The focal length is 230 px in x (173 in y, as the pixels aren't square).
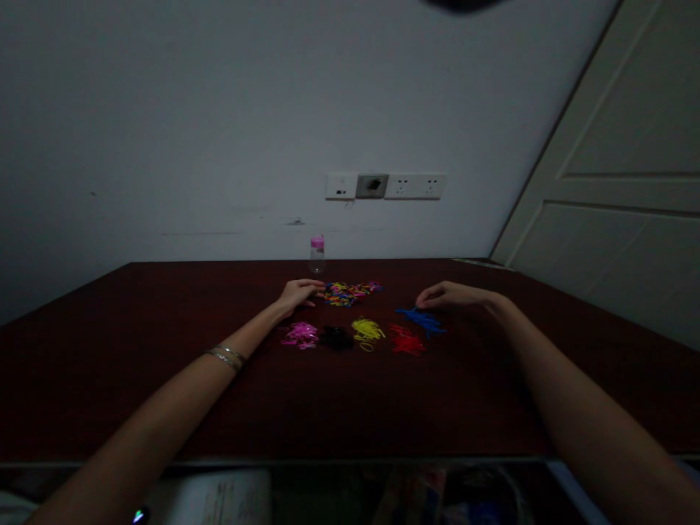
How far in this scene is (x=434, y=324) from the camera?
0.46 m

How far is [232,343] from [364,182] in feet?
1.97

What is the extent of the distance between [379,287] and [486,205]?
483 millimetres

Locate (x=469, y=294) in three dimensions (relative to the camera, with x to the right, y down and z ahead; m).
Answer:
(0.195, 0.070, 0.429)

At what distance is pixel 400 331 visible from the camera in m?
0.43

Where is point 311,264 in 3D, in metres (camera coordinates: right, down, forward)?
(-0.113, 0.009, 0.645)

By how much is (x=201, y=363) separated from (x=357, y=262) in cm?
60.0

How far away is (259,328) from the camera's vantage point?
0.34 metres

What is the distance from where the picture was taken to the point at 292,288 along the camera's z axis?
17.06 inches

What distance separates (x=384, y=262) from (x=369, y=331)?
0.43 m

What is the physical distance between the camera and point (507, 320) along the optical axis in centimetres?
37.9

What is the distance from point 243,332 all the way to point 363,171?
1.959ft

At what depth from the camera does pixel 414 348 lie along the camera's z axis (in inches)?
15.64

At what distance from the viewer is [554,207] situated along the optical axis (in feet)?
2.32

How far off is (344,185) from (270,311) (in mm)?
496

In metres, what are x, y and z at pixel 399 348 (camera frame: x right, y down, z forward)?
(0.076, 0.184, 0.393)

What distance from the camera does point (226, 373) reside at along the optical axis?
26.3cm

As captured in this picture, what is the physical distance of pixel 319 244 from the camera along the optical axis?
59.4 centimetres
